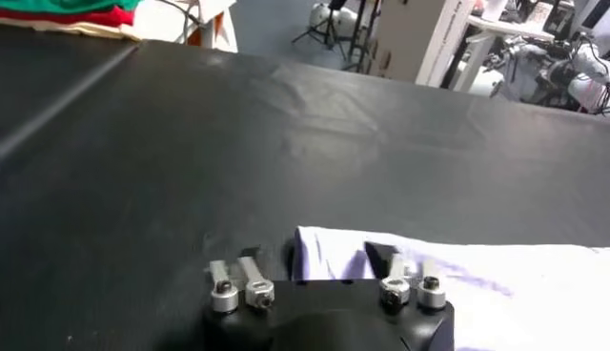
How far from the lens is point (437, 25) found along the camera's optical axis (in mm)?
1138

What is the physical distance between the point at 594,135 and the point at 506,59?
5.763 feet

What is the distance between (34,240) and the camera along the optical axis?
210 millimetres

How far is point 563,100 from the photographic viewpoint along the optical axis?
195.1 centimetres

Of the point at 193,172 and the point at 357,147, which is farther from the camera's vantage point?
the point at 357,147

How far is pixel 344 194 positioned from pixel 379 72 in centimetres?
153.8

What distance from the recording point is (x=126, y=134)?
1.019 feet

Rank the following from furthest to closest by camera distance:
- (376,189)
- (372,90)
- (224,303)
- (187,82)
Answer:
(372,90), (187,82), (376,189), (224,303)

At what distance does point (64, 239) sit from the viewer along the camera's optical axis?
21.4 cm

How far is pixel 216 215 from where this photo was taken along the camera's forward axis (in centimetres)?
25.5

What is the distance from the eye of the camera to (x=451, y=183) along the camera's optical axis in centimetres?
34.3

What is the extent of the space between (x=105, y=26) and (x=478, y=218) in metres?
0.577

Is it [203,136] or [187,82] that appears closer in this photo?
[203,136]

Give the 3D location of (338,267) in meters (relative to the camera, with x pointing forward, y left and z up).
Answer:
(0.247, -0.026, -0.072)

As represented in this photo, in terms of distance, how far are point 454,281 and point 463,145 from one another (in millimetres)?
224

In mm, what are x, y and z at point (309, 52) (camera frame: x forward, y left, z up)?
(3001, -37, 1184)

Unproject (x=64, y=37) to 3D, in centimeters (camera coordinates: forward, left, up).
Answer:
(45.4, 35.3, 20.3)

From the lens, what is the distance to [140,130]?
0.321 m

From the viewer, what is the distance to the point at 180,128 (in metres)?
0.335

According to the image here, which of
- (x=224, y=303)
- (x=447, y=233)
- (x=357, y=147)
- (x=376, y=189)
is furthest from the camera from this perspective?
(x=357, y=147)

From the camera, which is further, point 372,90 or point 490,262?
point 372,90

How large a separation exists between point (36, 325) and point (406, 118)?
0.431 m

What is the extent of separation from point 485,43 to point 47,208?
5.298 ft
